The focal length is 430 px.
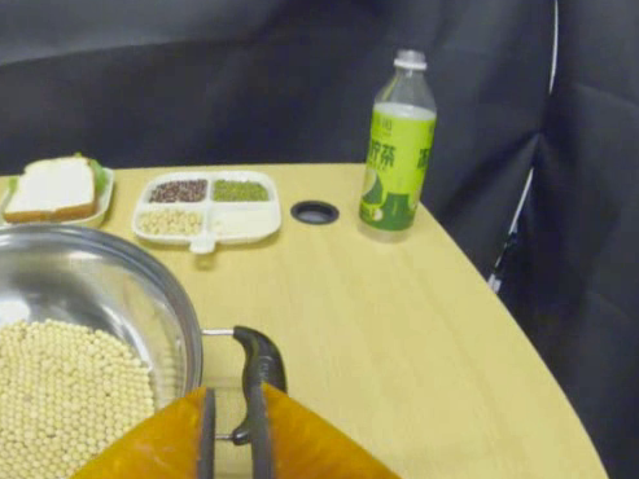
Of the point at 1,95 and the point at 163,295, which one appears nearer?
the point at 163,295

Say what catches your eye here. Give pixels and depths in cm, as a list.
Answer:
- light wooden table (434, 364): 29.8 cm

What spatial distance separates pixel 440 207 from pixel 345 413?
66.2 cm

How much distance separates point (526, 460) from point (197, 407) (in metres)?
0.235

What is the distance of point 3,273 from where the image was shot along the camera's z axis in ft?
0.841

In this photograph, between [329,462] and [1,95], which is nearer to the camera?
[329,462]

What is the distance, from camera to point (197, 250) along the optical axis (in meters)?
0.377

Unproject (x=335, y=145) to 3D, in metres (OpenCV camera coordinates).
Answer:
(0.033, -0.195, 0.755)

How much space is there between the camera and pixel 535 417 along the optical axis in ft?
0.825

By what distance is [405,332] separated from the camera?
1.074ft

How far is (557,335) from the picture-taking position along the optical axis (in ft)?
2.377

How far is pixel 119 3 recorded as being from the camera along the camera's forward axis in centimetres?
52.5

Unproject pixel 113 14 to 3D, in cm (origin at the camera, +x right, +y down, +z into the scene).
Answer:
(-31.7, -42.7, 53.3)

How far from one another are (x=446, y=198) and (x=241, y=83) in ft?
1.553

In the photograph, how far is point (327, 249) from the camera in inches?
16.83

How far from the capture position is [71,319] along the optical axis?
0.267 m

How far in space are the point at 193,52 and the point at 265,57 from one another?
0.120m

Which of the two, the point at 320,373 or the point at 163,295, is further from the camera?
the point at 320,373
